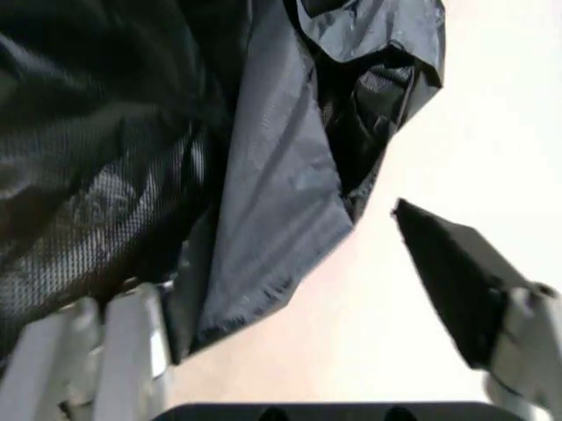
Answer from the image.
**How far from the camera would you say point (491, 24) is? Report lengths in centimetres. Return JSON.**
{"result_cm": 25.1}

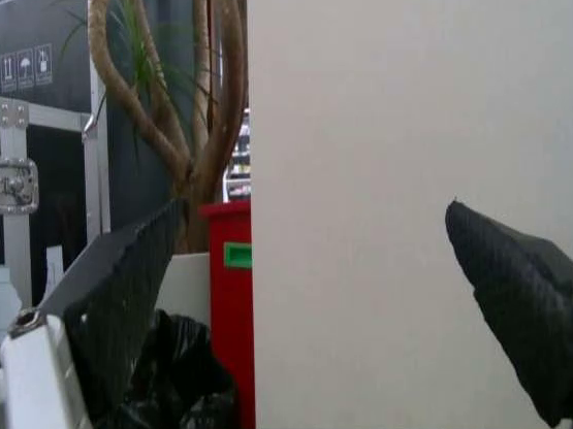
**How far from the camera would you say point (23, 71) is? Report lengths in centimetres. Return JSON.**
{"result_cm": 109.3}

